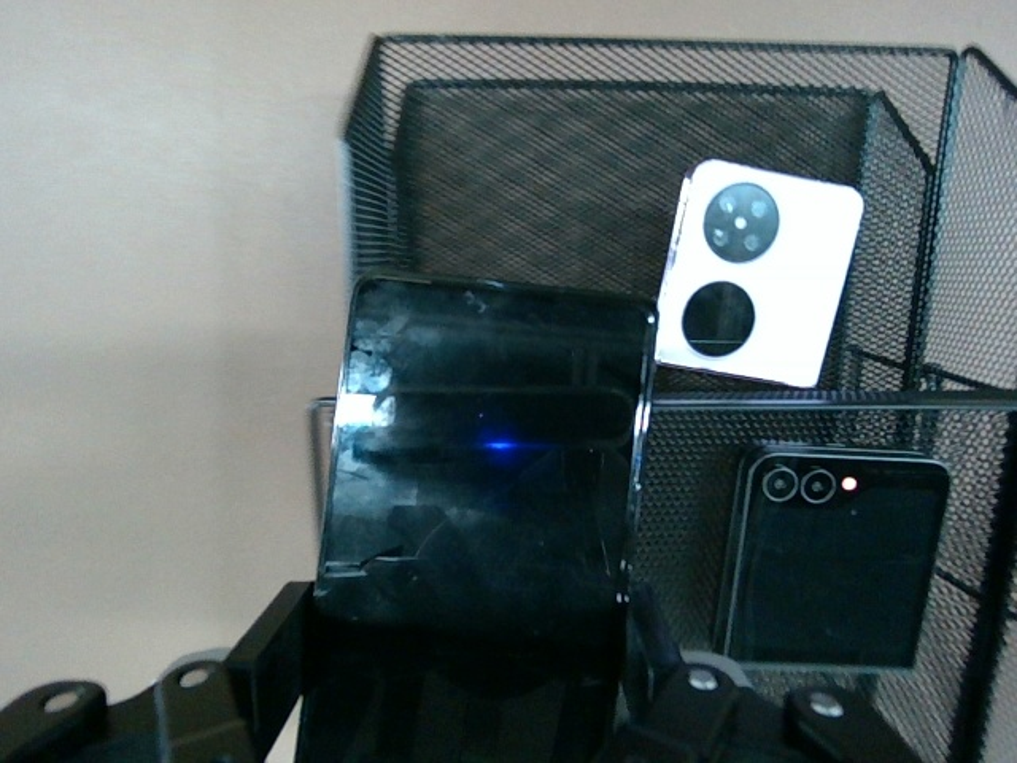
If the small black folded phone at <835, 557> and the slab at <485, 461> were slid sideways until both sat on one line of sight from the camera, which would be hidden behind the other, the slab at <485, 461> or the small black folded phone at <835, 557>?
the small black folded phone
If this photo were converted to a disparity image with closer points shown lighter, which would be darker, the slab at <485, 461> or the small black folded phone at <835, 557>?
the small black folded phone
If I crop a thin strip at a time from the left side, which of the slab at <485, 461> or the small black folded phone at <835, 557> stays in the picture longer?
the small black folded phone
